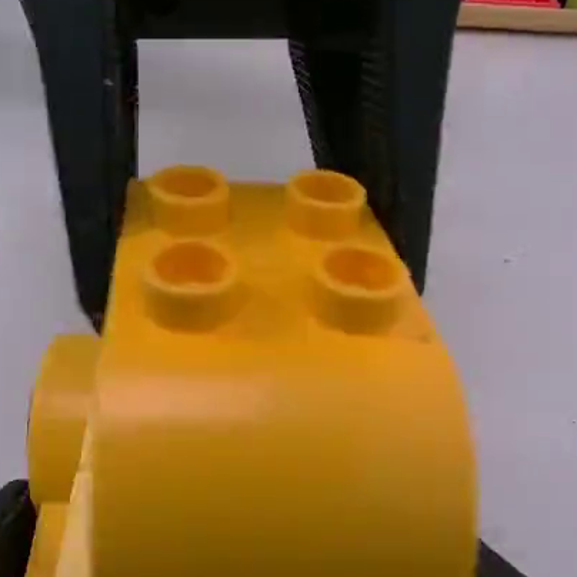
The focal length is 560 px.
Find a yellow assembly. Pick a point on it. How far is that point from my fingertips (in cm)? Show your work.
Where the fingertips would meet: at (212, 510), depth ~ 9.5 cm
Yellow assembly: at (279, 457), depth ~ 4.4 cm
Ahead = object depth - fingertip depth = 4.4 - 9.5 = -5.1 cm
Right of the fingertips ~ 0.5 cm
Down from the fingertips ~ -2.3 cm
Straight-line distance = sqrt(ahead**2 + right**2 + down**2) = sqrt((-5.1)**2 + 0.5**2 + (-2.3)**2) = 5.6 cm
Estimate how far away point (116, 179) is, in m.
0.07
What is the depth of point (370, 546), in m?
0.04
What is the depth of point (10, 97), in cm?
24.5
